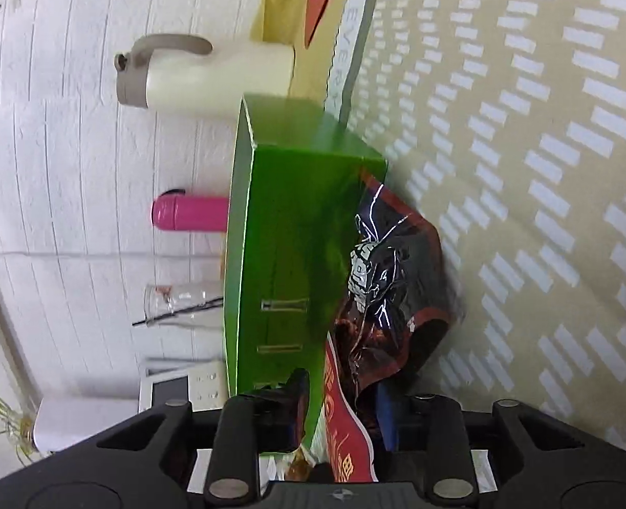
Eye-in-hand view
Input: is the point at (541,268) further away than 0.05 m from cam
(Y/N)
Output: Y.
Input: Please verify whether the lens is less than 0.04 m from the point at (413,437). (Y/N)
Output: N.
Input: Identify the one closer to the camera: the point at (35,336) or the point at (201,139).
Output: The point at (201,139).
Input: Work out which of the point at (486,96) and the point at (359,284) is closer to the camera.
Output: The point at (486,96).
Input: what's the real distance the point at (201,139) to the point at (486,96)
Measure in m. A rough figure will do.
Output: 0.60 m.
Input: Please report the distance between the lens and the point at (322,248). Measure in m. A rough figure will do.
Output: 0.20 m.
